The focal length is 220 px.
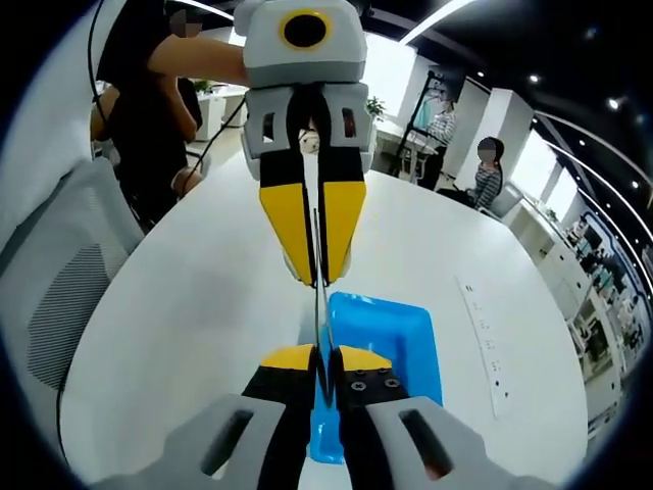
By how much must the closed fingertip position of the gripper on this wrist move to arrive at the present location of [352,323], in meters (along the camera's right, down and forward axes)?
(0.025, 0.024, 0.115)

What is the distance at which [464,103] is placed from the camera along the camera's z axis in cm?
284.2

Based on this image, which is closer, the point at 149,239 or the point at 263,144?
the point at 263,144

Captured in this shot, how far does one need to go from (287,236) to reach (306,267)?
16 mm

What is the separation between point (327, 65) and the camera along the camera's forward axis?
97 millimetres

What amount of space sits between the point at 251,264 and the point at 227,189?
222 millimetres

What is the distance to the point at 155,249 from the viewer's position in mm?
251

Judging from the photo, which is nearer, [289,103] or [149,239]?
[289,103]

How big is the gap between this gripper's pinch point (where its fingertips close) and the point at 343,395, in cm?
6.1

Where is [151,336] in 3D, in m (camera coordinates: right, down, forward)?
(-0.198, 0.098, 0.166)

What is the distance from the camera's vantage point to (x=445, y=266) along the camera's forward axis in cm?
39.2

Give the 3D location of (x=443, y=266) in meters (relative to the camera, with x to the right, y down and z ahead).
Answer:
(0.233, 0.035, 0.390)

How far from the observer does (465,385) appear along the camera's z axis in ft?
0.68

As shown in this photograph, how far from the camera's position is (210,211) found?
1.136 ft

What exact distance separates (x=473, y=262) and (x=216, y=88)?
4.58 meters

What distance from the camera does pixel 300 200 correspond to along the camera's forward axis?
3.78 inches

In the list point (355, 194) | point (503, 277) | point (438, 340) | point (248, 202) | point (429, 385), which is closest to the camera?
point (355, 194)

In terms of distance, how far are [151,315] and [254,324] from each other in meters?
0.13

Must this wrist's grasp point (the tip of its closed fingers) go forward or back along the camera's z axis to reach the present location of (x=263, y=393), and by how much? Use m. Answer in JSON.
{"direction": "back", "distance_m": 0.066}

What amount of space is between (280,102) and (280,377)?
14.6 cm

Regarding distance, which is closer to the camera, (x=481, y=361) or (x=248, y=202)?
(x=481, y=361)

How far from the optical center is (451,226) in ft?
1.78

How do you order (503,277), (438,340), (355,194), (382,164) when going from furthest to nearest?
1. (382,164)
2. (503,277)
3. (438,340)
4. (355,194)

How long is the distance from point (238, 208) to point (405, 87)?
4270mm

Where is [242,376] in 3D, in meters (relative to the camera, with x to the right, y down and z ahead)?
(-0.085, 0.126, 0.176)

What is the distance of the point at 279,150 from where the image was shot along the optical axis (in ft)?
0.33

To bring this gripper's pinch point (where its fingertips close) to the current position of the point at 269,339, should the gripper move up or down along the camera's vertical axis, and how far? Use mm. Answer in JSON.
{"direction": "down", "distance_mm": 36}
